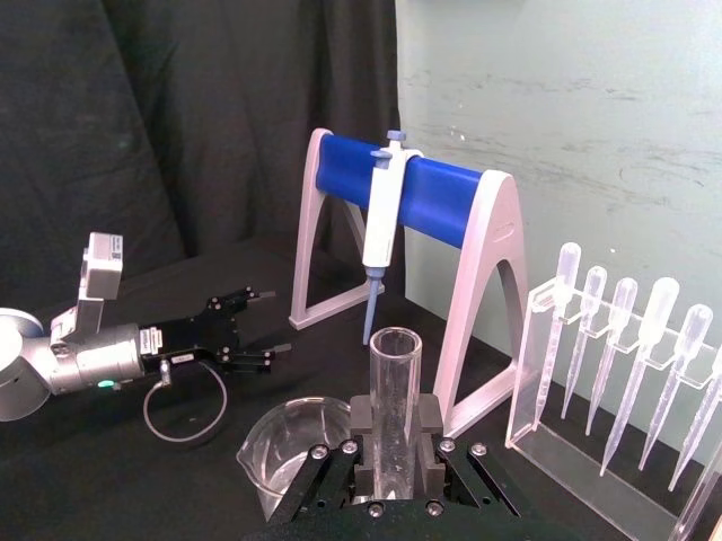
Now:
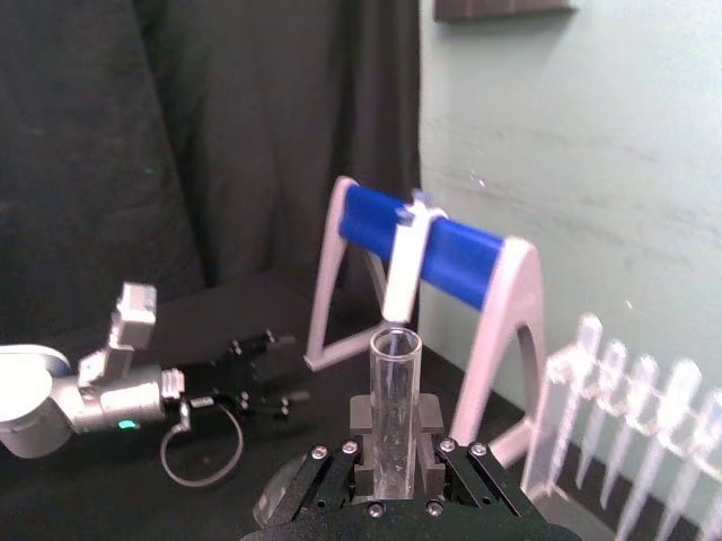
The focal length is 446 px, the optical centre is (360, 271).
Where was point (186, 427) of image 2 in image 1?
[167, 382]
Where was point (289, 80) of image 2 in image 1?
[259, 36]
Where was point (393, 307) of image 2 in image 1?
[372, 252]
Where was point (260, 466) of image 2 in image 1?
[246, 421]
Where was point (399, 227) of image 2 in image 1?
[376, 169]
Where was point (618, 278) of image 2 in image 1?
[601, 225]
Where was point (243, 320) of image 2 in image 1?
[225, 286]
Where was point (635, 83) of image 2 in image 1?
[614, 20]
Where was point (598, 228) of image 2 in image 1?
[580, 175]
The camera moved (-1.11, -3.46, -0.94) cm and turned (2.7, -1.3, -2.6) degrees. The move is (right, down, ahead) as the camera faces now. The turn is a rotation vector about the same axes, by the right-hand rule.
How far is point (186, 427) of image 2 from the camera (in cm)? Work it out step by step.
In image 1: (167, 382)
Lens distortion: small
Without the rotation = (167, 382) rotated by (-2.7, 1.3, 2.6) degrees = (171, 395)
Parallax in y = 395 - 427 = -32 px
Pixels from centre = 395 - 271 = 124 px
Depth = (focal length * move down - pixels from centre * move ahead) / parallax = (446 * (-3.46) - 124 * (-0.94)) / (-32) = (-1543.16 - (-116.56)) / (-32) = -1426.6 / (-32) = 44.6 cm
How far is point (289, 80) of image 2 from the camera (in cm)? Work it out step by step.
In image 1: (259, 36)
Lens distortion: small
Without the rotation = (259, 36) rotated by (-2.7, 1.3, 2.6) degrees = (282, 59)
Parallax in y = 59 - 80 = -21 px
Pixels from centre = 59 - 271 = -212 px
Depth = (focal length * move down - pixels from centre * move ahead) / parallax = (446 * (-3.46) - (-212) * (-0.94)) / (-21) = (-1543.16 - 199.28) / (-21) = -1742.44 / (-21) = 83.0 cm
